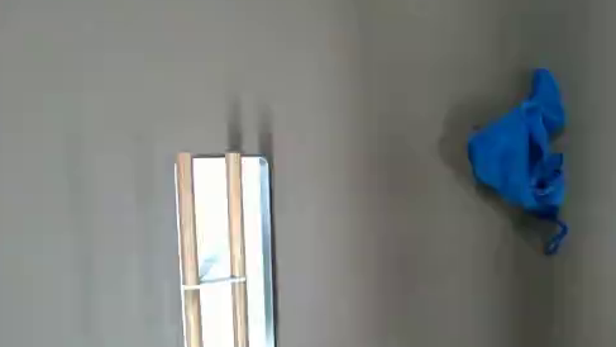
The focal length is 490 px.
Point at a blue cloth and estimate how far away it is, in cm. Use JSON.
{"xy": [512, 158], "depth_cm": 51.7}
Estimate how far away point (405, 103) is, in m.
0.557
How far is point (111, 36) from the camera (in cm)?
54.0
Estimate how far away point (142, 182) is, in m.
0.561
